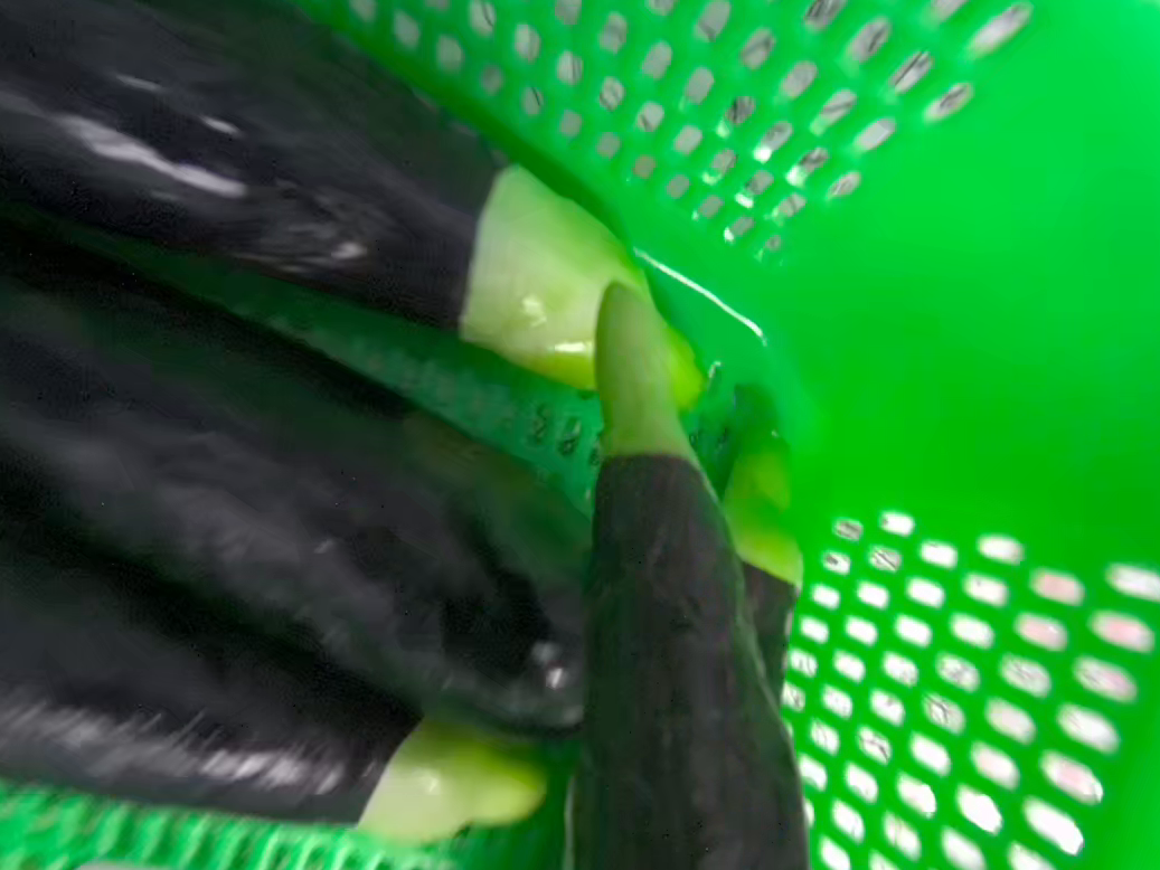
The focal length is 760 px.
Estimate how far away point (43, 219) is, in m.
0.105
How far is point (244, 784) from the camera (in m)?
0.110
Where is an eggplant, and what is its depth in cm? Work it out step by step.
Pixel: (172, 428)
Endpoints: (42, 511), (159, 288)
Span in pixels = √((159 - 42)² + (511 - 288)²) = 252 px
True span ≈ 3.3 cm
Distance from the camera = focal length × true span / span in pixels = 760 × 3.3 / 252 = 10.0 cm
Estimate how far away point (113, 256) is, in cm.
11.6
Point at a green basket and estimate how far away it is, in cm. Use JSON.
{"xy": [962, 130], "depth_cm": 10.4}
